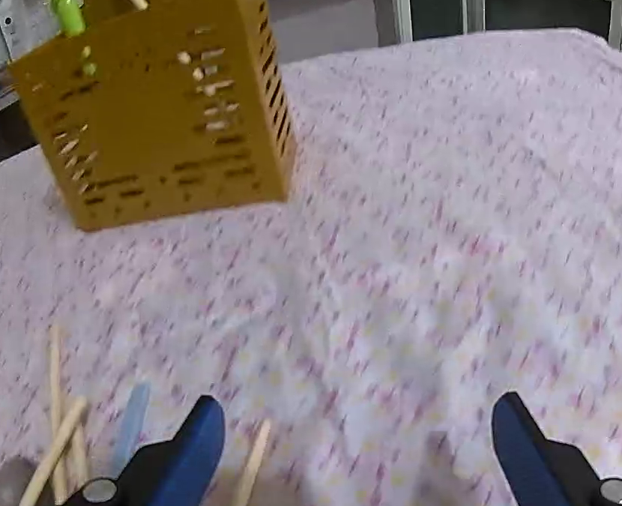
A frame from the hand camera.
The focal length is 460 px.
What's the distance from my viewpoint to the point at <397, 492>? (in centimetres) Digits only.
13.7
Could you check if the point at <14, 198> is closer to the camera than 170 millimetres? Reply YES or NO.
NO
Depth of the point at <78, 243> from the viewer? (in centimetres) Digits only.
29.1
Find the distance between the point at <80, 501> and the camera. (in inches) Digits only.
2.7
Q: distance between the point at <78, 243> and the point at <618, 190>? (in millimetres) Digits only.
349
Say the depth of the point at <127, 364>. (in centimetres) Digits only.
20.4
